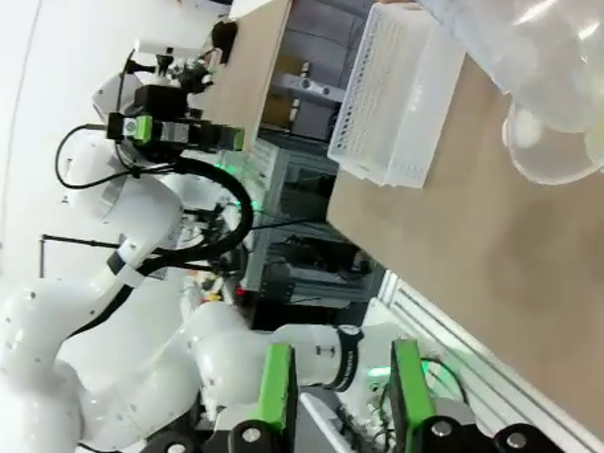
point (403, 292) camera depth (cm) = 92
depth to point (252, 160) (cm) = 208
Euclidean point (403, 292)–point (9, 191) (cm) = 450
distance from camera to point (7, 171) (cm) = 408
